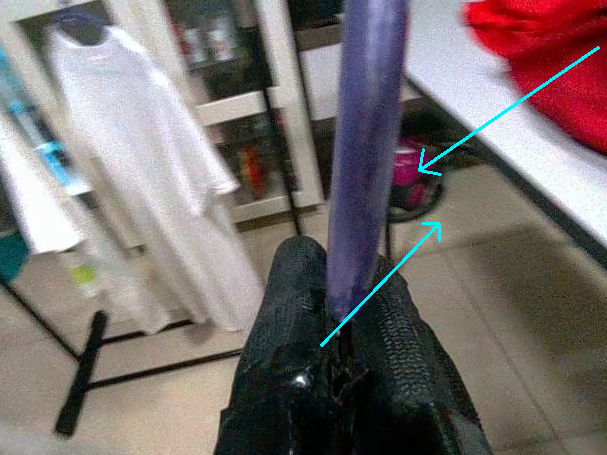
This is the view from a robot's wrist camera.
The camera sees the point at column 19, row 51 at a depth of 98.9 cm.
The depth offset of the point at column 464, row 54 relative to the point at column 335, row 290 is 38.5 cm.
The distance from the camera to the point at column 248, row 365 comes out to 6.2 cm.
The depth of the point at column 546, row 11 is 46.1 cm.
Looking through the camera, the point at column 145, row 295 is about 85.6 cm away.
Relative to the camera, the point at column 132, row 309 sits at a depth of 84.3 cm.
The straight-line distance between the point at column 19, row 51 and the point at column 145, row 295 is 70.1 cm.
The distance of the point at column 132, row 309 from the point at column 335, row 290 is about 87.7 cm.
